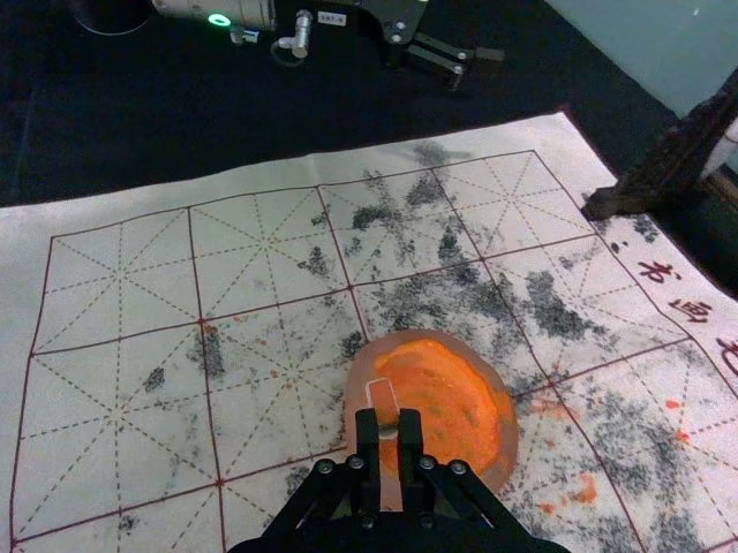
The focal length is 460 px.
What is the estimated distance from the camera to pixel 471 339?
289 millimetres

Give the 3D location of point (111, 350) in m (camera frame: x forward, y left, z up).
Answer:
(0.274, 0.155, -0.045)

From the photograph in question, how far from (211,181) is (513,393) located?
27.0cm

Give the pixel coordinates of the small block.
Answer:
(382, 399)

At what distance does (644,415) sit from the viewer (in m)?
0.257

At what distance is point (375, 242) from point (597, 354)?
16.4 cm

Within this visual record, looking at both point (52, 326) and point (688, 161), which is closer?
point (52, 326)

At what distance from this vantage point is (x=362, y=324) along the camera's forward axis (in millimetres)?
292

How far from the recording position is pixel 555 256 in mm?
330

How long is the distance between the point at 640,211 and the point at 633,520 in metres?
0.229

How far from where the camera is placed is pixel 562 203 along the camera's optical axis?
362 millimetres

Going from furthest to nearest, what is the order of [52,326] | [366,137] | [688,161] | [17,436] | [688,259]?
1. [366,137]
2. [688,259]
3. [688,161]
4. [52,326]
5. [17,436]

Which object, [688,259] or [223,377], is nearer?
[223,377]

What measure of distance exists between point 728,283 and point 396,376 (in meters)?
0.251

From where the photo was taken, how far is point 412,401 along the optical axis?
250mm

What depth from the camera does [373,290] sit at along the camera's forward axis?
0.305 meters

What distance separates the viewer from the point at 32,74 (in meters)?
0.433

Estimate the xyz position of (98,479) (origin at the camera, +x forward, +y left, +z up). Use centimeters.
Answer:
(23.3, 13.9, -10.6)
